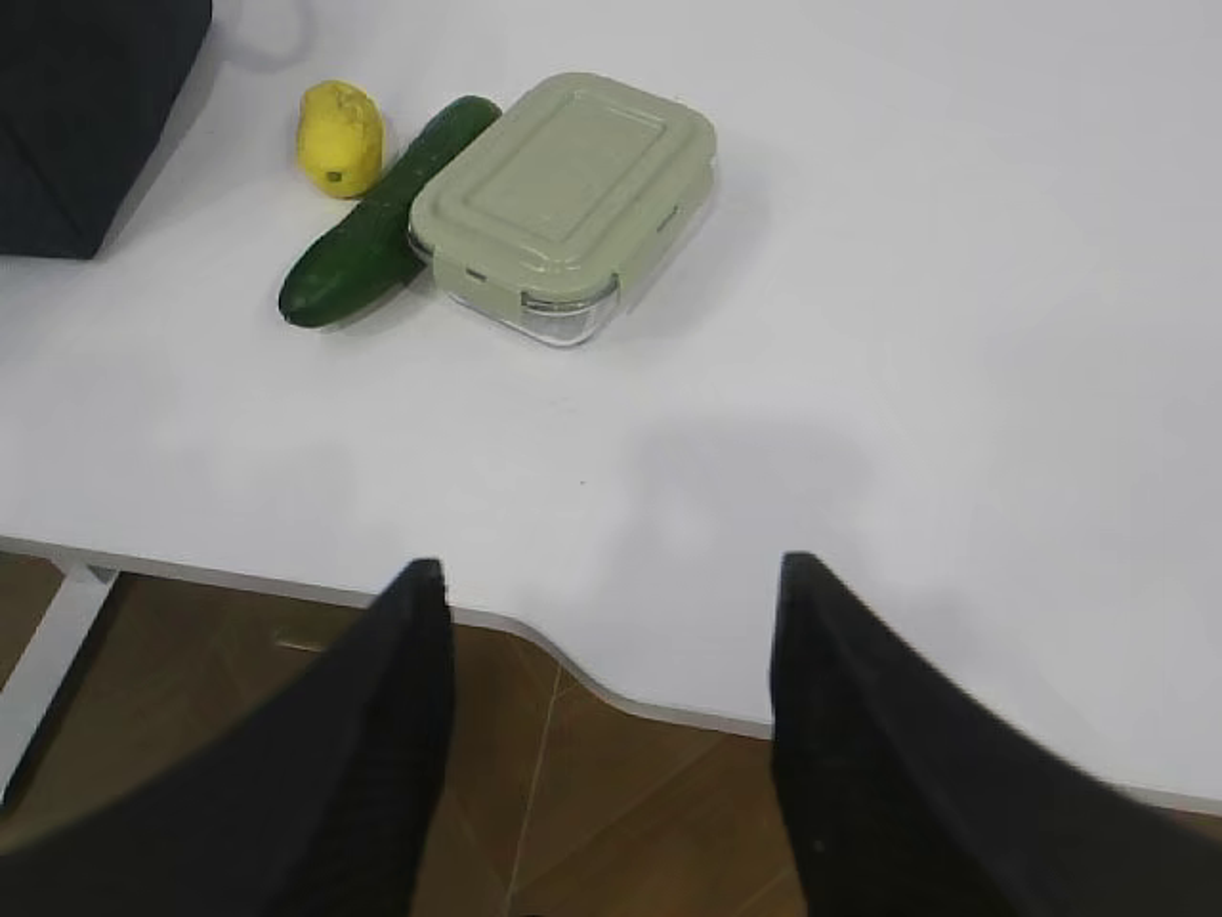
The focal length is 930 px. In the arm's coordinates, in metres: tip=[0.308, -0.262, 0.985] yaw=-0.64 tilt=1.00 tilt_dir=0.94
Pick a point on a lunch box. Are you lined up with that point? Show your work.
Lunch box: pixel (568, 203)
Spot straight below the gripper: (603, 871)
Error right in the image: about -0.012 m
Error up in the image: about 0.259 m
Image right, in the arm's axes = (cos(yaw), sin(yaw)) = (cos(-0.64), sin(-0.64)) = (0.802, -0.597)
Image up, in the arm's axes = (-sin(yaw), cos(yaw)) = (0.597, 0.802)
Move = error right * image right + error up * image up = -0.012 * (0.802, -0.597) + 0.259 * (0.597, 0.802) = (0.145, 0.215) m
New position = tip + move = (0.308, -0.262) + (0.145, 0.215) = (0.453, -0.047) m
Length of the move = sqrt(0.145^2 + 0.215^2) = 0.259 m
Lined up (within 0.02 m)? 0.259 >= 0.02, so no
